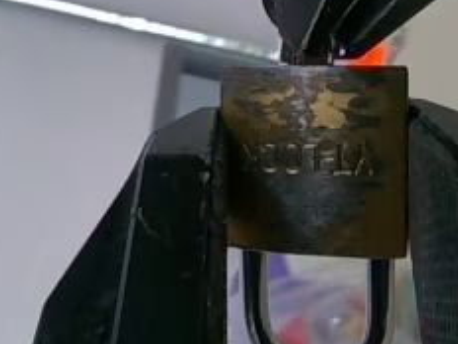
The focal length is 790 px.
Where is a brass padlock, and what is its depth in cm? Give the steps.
Pixel: (314, 133)
Edges: (312, 253), (315, 65)
Span in pixels = √((315 − 312)² + (253 − 65)²) = 188 px
Physical span ≈ 2.3 cm
Depth = focal length × physical span ÷ span in pixels = 790 × 2.3 ÷ 188 = 9.7 cm
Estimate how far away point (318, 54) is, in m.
0.101
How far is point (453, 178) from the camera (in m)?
0.076
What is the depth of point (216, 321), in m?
0.066
